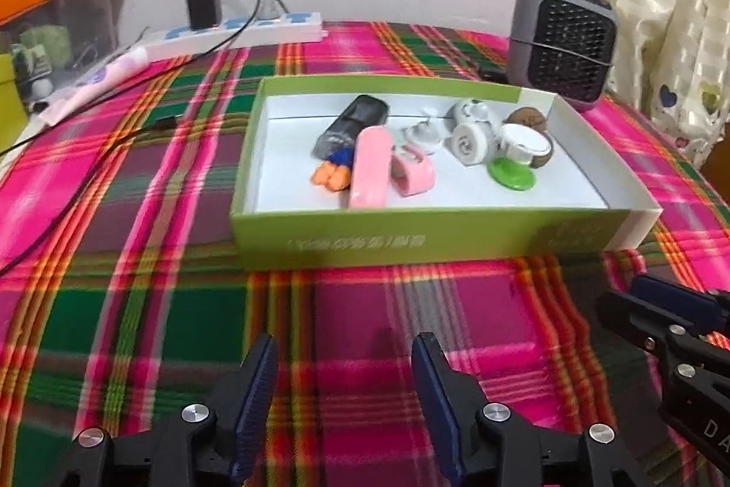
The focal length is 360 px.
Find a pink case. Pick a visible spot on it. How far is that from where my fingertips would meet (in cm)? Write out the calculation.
Where the fingertips would meet: pixel (343, 344), depth ≈ 13.1 cm
Pink case: pixel (375, 144), depth ≈ 17.6 cm
Ahead = object depth - fingertip depth = 17.6 - 13.1 = 4.5 cm
Right of the fingertips ≈ 1.6 cm
Down from the fingertips ≈ -8.7 cm
Straight-line distance = √(ahead² + right² + down²) = √(4.5² + 1.6² + (-8.7)²) = 9.9 cm
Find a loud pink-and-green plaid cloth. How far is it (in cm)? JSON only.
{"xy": [135, 305], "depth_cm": 15.1}
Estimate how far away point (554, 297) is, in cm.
15.9
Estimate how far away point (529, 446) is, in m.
0.062
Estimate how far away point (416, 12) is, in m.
0.521
